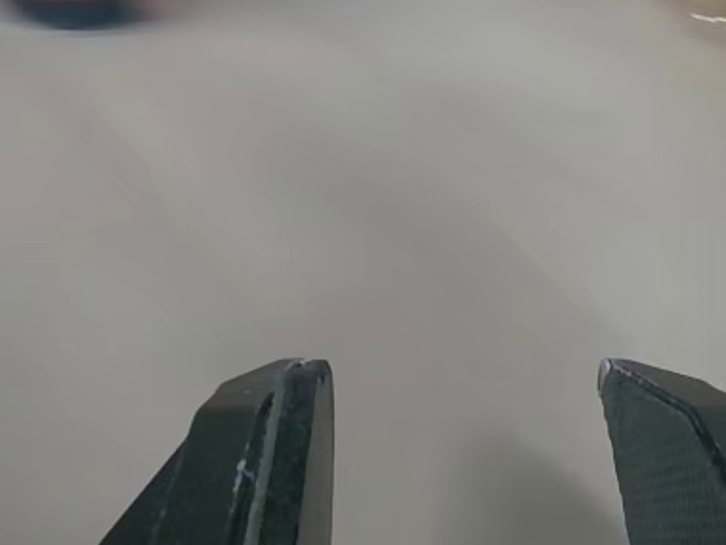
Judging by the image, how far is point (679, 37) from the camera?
221mm

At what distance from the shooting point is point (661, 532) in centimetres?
7.9

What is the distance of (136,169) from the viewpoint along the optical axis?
173 millimetres

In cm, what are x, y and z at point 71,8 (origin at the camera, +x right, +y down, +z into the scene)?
(-8.3, -7.5, 21.9)

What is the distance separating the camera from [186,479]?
0.218 ft

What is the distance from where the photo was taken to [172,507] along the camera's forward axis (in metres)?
0.06

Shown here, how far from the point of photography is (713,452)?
69 mm

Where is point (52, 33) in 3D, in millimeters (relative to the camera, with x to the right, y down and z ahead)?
(-85, -65, 210)

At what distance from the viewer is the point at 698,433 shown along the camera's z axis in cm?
7.2

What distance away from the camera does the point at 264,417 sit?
0.07 meters

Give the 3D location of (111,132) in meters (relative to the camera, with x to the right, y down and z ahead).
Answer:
(-0.060, -0.033, 0.183)

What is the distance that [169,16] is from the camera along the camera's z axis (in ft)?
0.71
